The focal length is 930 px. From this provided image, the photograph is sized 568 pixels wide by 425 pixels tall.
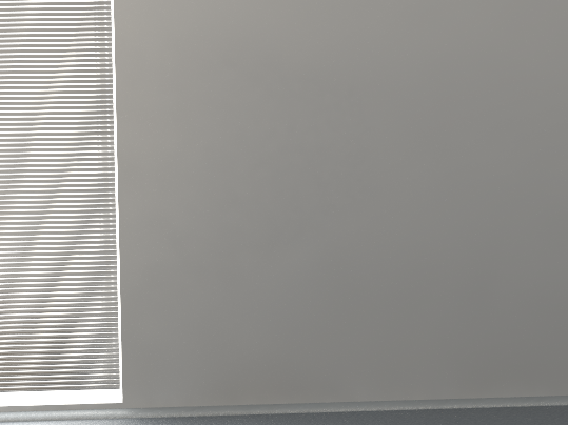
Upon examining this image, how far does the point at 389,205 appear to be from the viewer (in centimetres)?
355

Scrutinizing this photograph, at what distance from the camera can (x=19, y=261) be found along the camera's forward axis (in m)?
3.68

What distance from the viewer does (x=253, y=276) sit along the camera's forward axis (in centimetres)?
358

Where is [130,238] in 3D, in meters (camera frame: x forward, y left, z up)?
(3.59, 0.58, -0.10)

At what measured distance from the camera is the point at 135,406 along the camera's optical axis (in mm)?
3618

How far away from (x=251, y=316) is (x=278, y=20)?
44.4 inches

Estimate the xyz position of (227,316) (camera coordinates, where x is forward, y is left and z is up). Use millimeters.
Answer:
(3589, 214, -393)

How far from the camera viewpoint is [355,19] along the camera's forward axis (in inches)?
139

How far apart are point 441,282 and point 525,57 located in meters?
0.92

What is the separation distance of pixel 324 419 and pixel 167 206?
0.99 meters

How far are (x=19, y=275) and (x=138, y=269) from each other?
1.55 ft

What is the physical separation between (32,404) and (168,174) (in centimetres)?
101

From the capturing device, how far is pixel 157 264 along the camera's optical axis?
3590mm

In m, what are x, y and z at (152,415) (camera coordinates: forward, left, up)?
(3.59, 0.49, -0.76)

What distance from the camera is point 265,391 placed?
11.8ft

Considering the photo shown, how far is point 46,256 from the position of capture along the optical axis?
12.1ft

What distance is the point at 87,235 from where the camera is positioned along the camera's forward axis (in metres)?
3.67

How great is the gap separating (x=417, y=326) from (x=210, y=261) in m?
0.83
